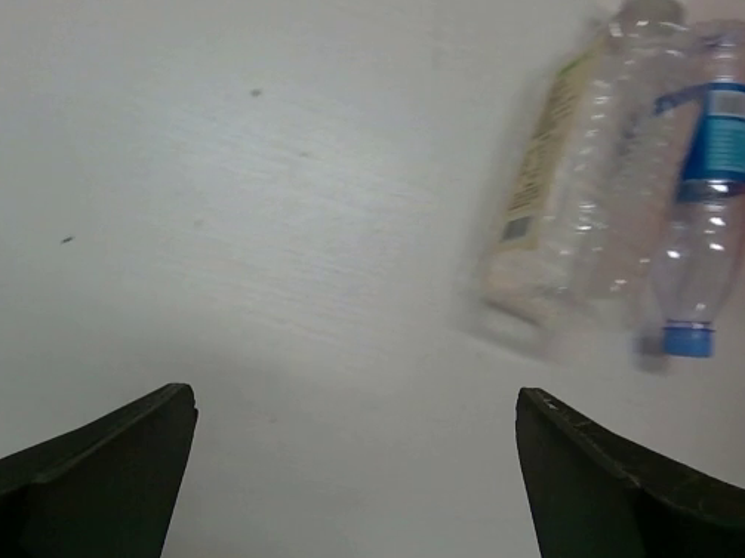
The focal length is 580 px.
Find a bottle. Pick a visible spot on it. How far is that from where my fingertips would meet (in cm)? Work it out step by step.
Where the fingertips would meet: pixel (351, 399), depth: about 14.9 cm
Bottle: pixel (698, 265), depth: about 39.1 cm
Forward = object depth - fingertip depth = 39.1 - 14.9 = 24.2 cm
Right of the fingertips: about 22.6 cm
Down from the fingertips: about -6.3 cm
Distance = sqrt(forward^2 + right^2 + down^2) = sqrt(24.2^2 + 22.6^2 + (-6.3)^2) = 33.7 cm
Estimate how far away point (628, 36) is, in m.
0.34
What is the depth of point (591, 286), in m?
0.34
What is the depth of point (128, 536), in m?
0.11
